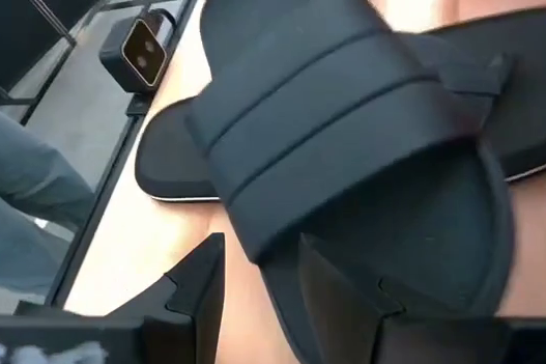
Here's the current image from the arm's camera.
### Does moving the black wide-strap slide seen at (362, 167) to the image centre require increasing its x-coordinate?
no

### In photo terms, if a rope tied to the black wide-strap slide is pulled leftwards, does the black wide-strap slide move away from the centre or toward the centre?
toward the centre

